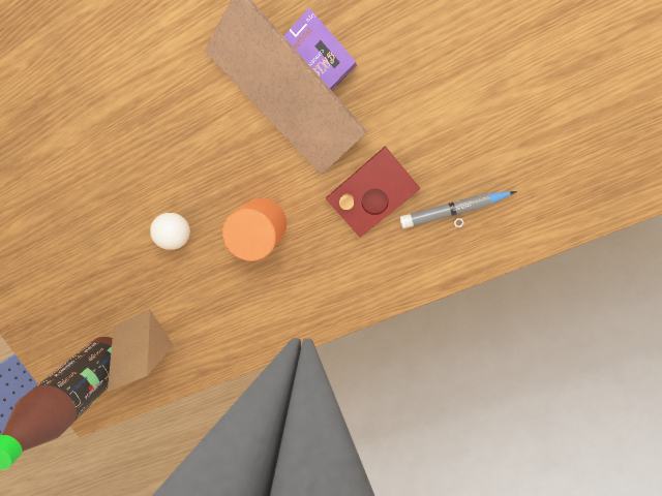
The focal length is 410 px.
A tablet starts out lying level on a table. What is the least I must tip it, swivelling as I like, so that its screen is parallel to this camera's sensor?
18 deg
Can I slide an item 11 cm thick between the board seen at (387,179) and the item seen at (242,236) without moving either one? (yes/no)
No
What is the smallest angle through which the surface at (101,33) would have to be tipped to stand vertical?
90 deg
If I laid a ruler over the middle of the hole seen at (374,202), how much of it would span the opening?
3 cm
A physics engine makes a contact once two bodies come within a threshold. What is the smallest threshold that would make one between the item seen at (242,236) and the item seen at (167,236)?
6 cm
